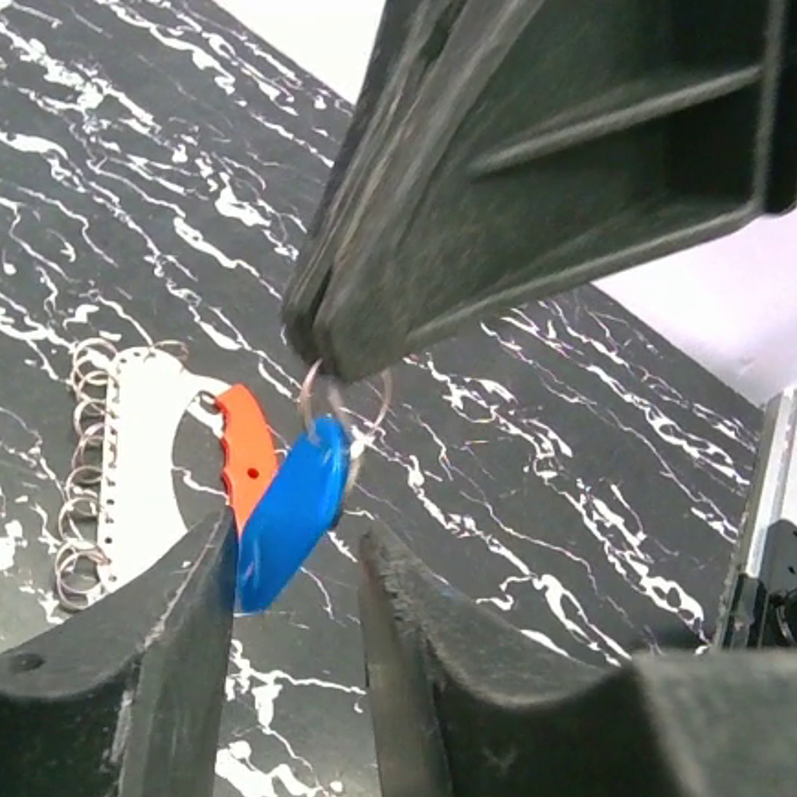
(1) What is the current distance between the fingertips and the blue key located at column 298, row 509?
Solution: approx 2.4 centimetres
